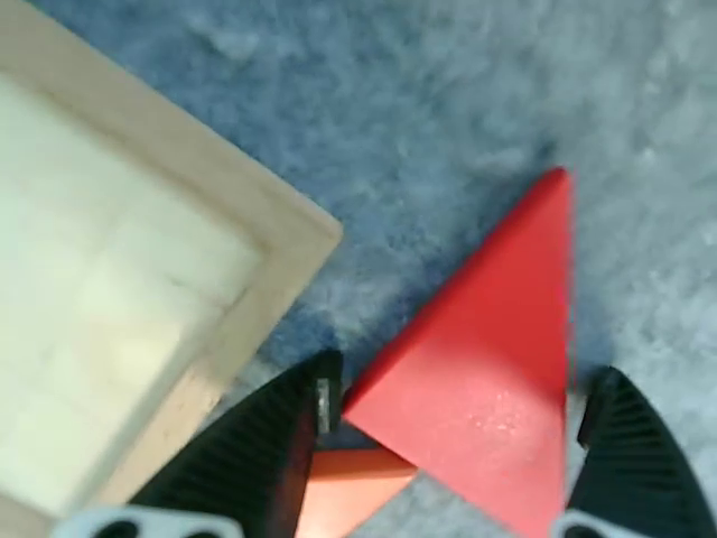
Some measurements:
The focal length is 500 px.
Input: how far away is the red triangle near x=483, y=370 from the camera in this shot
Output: ~4.2 inches.
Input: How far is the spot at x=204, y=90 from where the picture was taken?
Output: ~3.7 inches.
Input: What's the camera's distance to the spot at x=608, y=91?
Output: ~3.7 inches.
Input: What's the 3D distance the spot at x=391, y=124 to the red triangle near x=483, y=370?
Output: ~2.1 inches.
